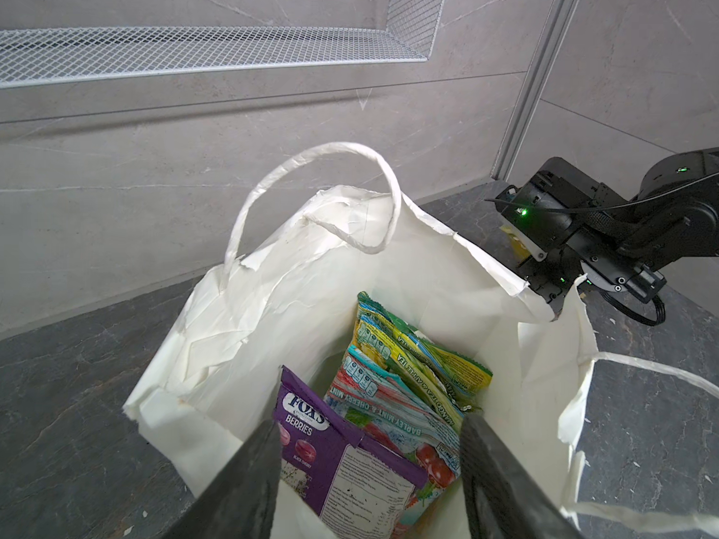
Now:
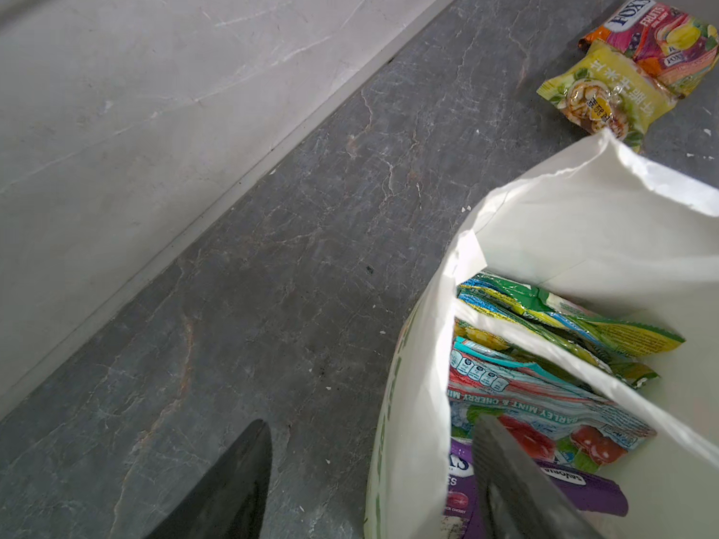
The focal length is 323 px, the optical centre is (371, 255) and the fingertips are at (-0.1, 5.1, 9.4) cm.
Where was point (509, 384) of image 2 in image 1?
[378, 389]
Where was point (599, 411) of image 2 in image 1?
[435, 427]
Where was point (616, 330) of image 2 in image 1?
[453, 362]
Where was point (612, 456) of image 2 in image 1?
[443, 478]
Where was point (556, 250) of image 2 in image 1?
[416, 288]
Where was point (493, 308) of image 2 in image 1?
[379, 328]
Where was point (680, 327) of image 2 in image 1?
[490, 364]
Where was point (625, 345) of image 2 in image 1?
[458, 375]
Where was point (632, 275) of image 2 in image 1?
[456, 311]
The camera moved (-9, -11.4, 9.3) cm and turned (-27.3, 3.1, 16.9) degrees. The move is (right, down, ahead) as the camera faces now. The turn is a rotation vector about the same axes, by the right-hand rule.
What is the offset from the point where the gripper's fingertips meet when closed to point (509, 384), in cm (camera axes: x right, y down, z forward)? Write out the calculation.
In image 1: (378, 389)
Lens distortion: small
Corrected for the turn = (378, 389) rotated by (27.3, -3.1, -16.9) degrees = (375, 225)
Shift in y = 225 - 384 = -159 px
Pixels from centre = 225 - 255 = -30 px
Depth = (focal length × move down - pixels from centre × move ahead) / shift = (323 × (-11.4) - (-30) × 9.3) / (-159) = (-3682.2 - (-279)) / (-159) = -3403.2 / (-159) = 21.4 cm
Right of the camera ≈ 9.2 cm
Down from the camera ≈ 8.0 cm
From the fingertips = (right, down, depth) - fingertips = (9.2, 8.0, 21.4) - (-0.1, 5.1, 9.4) = (9.3, 2.9, 12.0) cm
Would closing now pinch that exact spot? no
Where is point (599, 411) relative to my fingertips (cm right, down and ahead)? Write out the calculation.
In image 1: (435, 427)
Lens distortion: small
Corrected for the turn = (435, 427) rotated by (27.3, -3.1, -16.9) degrees = (432, 240)
Shift in y = 240 - 411 = -171 px
Pixels from centre = 240 - 255 = -15 px
Depth = (focal length × move down - pixels from centre × move ahead) / shift = (323 × (-11.4) - (-15) × 9.3) / (-171) = (-3682.2 - (-139.5)) / (-171) = -3542.7 / (-171) = 20.7 cm
Right of the camera ≈ 14.6 cm
Down from the camera ≈ 9.5 cm
From the fingertips = (right, down, depth) - fingertips = (14.6, 9.5, 20.7) - (-0.1, 5.1, 9.4) = (14.7, 4.4, 11.3) cm
Would closing now pinch that exact spot? no
